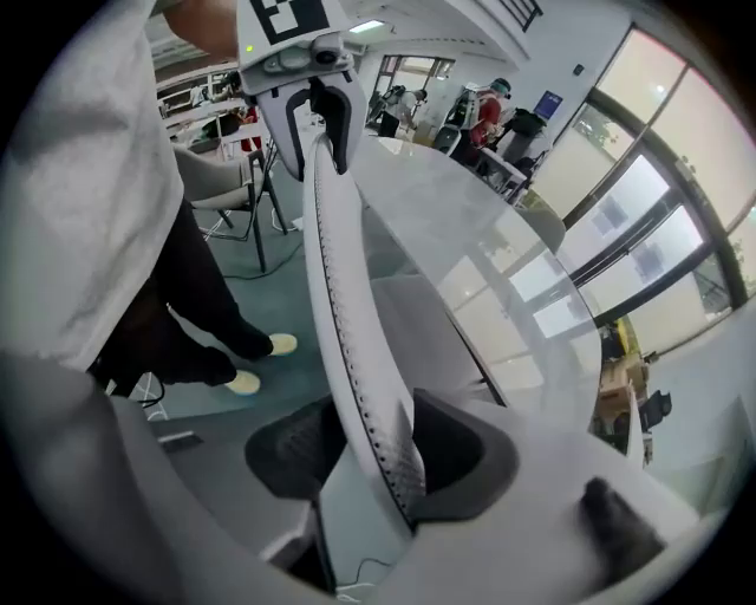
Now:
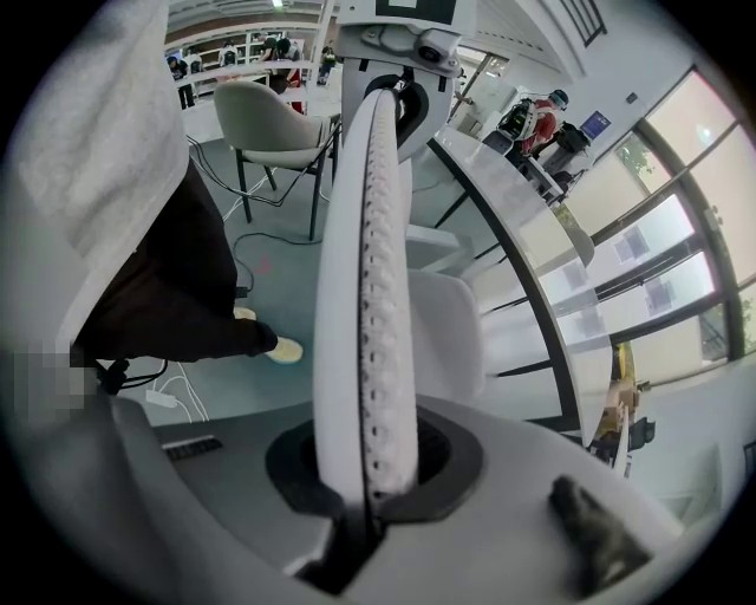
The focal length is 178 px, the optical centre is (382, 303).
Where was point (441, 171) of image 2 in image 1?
hidden
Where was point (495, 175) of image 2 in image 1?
[407, 170]
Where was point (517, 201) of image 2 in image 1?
[433, 191]
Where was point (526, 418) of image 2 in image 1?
hidden
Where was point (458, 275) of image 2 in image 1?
[424, 282]
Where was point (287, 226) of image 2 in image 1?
[242, 262]
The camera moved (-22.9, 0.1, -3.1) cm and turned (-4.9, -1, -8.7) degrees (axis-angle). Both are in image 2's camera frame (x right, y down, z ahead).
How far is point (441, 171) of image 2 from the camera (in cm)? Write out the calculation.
Same point in image 1: hidden, so can't triangulate
Estimated depth: about 183.2 cm
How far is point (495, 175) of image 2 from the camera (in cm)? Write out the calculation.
Same point in image 1: (407, 170)
Lens distortion: too large to triangulate
Estimated depth: about 46.0 cm
